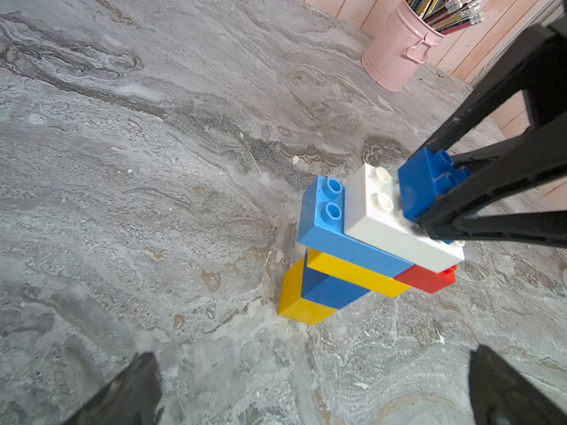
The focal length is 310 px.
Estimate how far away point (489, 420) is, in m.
0.084
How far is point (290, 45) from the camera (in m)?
0.456
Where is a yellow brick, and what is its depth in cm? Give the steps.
Pixel: (324, 263)
Edge pixels: (307, 257), (403, 291)
Size in the image = sqrt((403 - 307)^2 + (291 - 257)^2) = 102 px
Real size: about 5.2 cm
Distance from the camera = focal length * real size / size in the image = 310 * 5.2 / 102 = 15.8 cm
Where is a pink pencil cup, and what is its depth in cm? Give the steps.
Pixel: (402, 45)
Edge pixels: (379, 33), (420, 64)
Size in the image = sqrt((420 - 379)^2 + (64 - 33)^2) = 51 px
Real size: about 8.1 cm
Distance from the camera = focal length * real size / size in the image = 310 * 8.1 / 51 = 49.2 cm
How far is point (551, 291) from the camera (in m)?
0.447
